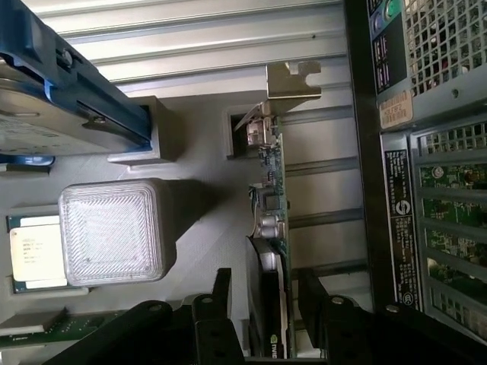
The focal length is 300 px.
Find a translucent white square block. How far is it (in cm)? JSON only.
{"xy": [111, 232], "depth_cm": 8.0}
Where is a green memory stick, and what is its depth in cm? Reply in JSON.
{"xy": [46, 328], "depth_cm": 19.6}
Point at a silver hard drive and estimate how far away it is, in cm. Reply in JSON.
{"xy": [38, 125], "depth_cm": 12.4}
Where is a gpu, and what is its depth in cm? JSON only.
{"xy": [272, 229], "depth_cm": 15.1}
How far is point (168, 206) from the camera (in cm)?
8.9
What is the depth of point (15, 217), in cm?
20.5
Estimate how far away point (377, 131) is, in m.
0.21
